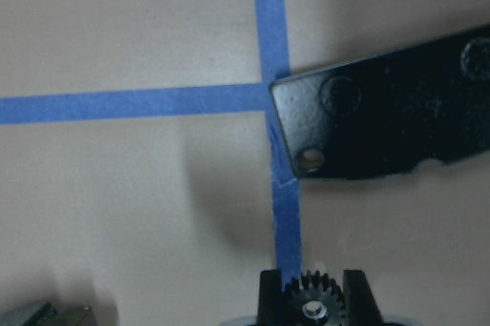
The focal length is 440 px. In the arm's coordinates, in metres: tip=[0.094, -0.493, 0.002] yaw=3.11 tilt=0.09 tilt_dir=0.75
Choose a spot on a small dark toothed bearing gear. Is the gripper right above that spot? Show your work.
Small dark toothed bearing gear: at (314, 296)
Where the gripper would land: (312, 297)
Gap right in the picture: about 0.001 m
Gap up in the picture: about 0.006 m
Picture right, in the arm's axes = (cos(yaw), sin(yaw)) = (cos(3.11), sin(3.11)) = (-1.000, 0.032)
Picture up, in the arm's axes = (-sin(yaw), cos(yaw)) = (-0.032, -1.000)
Move = gap right * picture right + gap up * picture up = 0.001 * (-1.000, 0.032) + 0.006 * (-0.032, -1.000) = (-0.001, -0.006) m
Target = tip + move = (0.094, -0.493) + (-0.001, -0.006) = (0.093, -0.499) m
Length of the move = sqrt((-0.001)^2 + (-0.006)^2) = 0.006 m
Lined up (within 0.02 m)? 0.006 < 0.02, so yes
